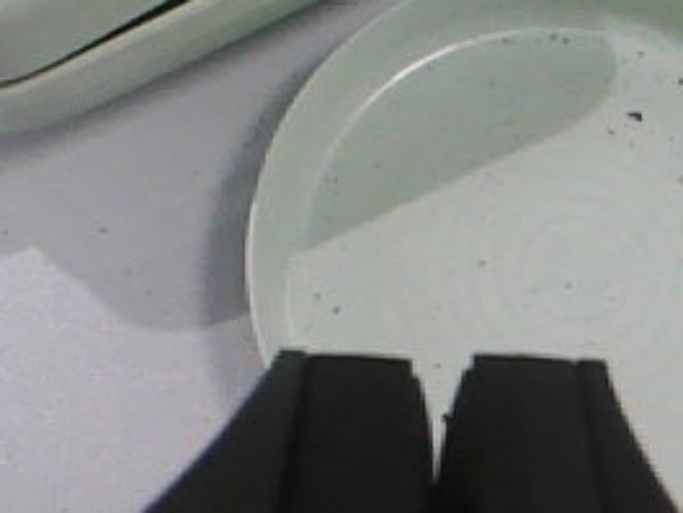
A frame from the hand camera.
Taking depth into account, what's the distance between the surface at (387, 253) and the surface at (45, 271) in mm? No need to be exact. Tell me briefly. Estimated: 96 mm.
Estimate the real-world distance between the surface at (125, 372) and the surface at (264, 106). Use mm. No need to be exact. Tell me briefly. Close to 89 mm.
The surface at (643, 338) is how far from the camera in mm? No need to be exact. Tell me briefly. Close to 355 mm.
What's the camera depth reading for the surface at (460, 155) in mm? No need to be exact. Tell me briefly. 373 mm from the camera.
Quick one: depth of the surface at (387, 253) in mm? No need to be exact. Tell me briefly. Around 364 mm.
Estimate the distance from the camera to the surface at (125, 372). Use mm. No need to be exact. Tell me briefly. Somewhere near 357 mm.
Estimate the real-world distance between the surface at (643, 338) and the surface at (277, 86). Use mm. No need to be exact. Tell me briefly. Close to 133 mm.
